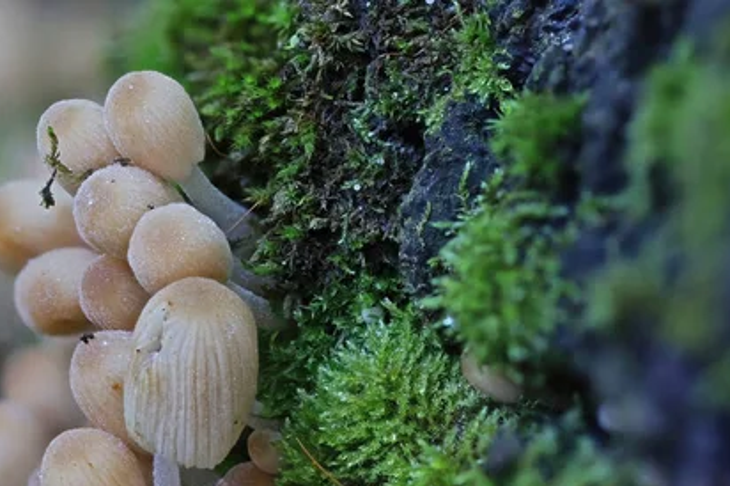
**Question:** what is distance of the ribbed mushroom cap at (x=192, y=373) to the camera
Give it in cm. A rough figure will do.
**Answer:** It's roughly 10cm from the lens.

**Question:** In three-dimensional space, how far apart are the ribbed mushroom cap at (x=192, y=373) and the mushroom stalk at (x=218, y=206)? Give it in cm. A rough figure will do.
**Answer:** Somewhere around 2cm.

